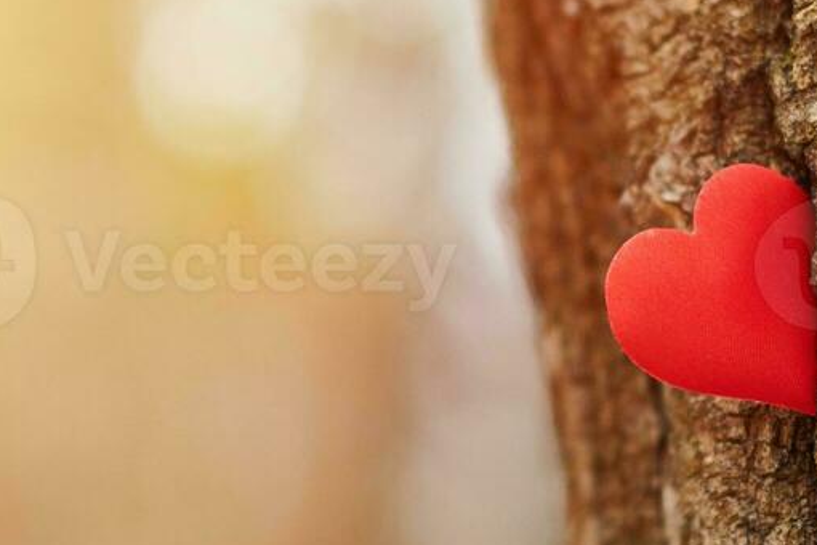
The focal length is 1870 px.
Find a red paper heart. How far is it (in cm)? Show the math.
Position in the image: (726, 295)
Edges: (702, 393), (755, 167)
Span in the image = sqrt((755 - 702)^2 + (393 - 167)^2) = 232 px
Actual span: about 2.8 cm
Distance from the camera = focal length * actual span / span in the image = 1870 * 2.8 / 232 = 22.6 cm
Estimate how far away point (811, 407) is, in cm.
22.6
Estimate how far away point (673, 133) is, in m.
0.23
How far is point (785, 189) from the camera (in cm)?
22.7
